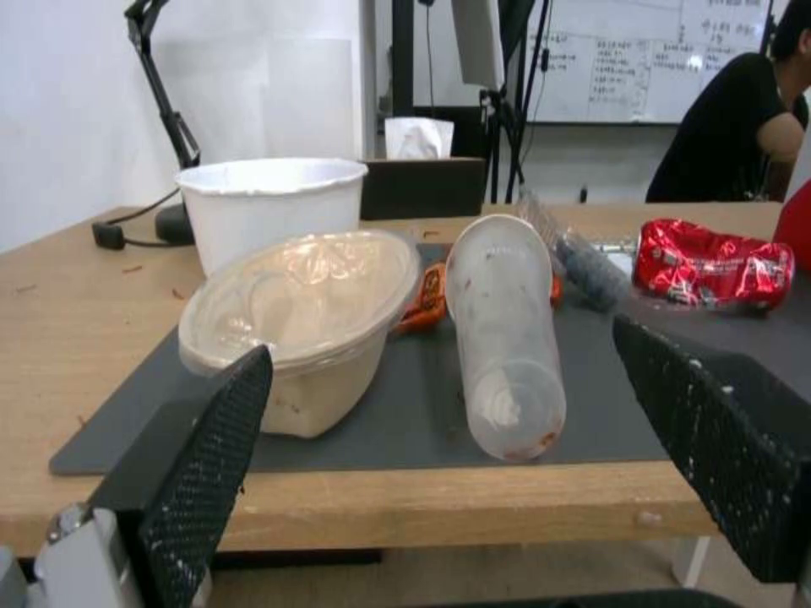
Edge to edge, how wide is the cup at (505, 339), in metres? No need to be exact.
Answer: 0.06 metres
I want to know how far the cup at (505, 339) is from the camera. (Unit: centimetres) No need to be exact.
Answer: 24 centimetres
